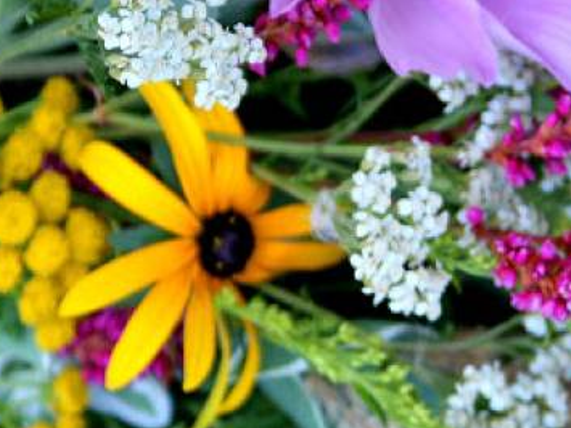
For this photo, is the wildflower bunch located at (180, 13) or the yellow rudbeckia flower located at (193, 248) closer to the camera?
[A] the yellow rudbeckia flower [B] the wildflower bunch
[B]

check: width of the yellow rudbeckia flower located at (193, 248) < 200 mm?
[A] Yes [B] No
[A]

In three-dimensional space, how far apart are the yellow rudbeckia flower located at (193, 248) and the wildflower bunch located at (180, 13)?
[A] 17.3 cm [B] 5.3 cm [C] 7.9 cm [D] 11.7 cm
[C]

